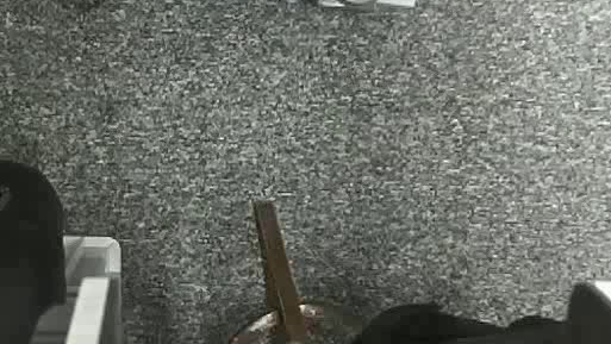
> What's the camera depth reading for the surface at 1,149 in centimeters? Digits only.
110.4
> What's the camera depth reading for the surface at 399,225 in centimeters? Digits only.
121.1
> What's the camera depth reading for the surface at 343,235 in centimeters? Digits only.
120.0
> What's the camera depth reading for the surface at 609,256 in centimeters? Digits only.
126.8
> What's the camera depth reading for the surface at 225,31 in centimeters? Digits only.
113.2
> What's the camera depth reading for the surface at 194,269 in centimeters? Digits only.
117.1
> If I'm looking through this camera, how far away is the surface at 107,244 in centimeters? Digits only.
112.9
